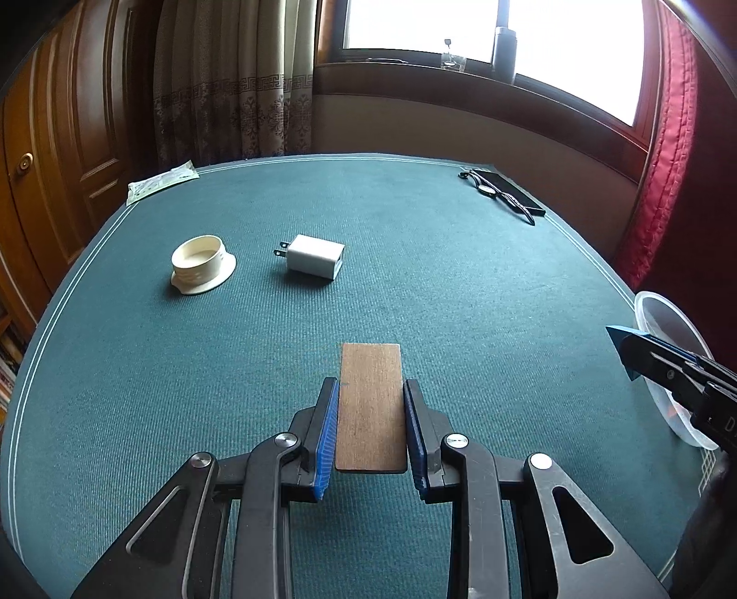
Question: distance from camera to the point at 402,229? Roughly is fine.
Answer: Depth: 0.30 m.

Question: Find the depth of the flat brown wooden block at 371,406. Roughly is fine.
Answer: Somewhere near 0.11 m.

Question: Estimate the distance that separates the point at 416,96 and the flat brown wooden block at 371,406. Roughly is fine.
Answer: I'd say 0.82 m.

